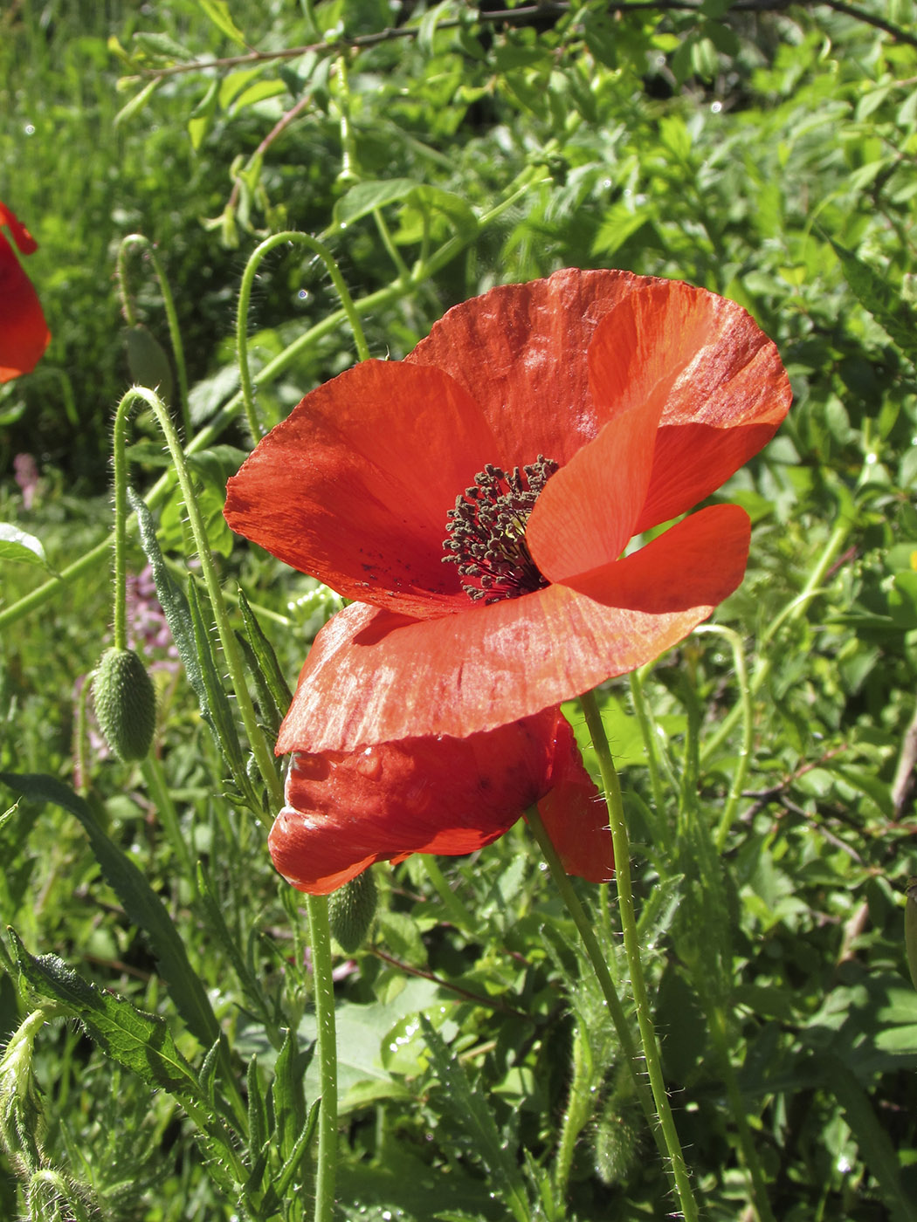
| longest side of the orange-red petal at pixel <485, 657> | 61 mm. |
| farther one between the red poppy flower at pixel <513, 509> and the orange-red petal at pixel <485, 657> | The red poppy flower. |
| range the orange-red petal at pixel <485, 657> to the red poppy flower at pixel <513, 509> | 47 mm. |
